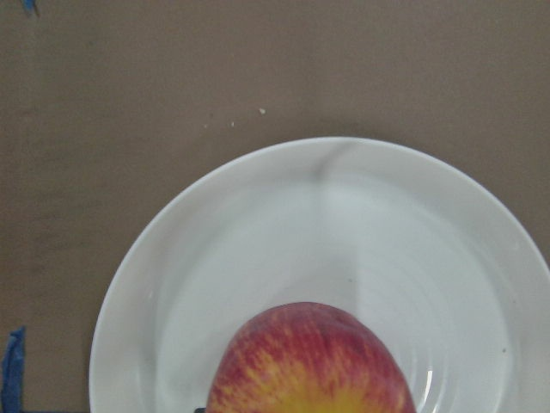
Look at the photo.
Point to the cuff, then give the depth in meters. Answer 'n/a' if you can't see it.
n/a
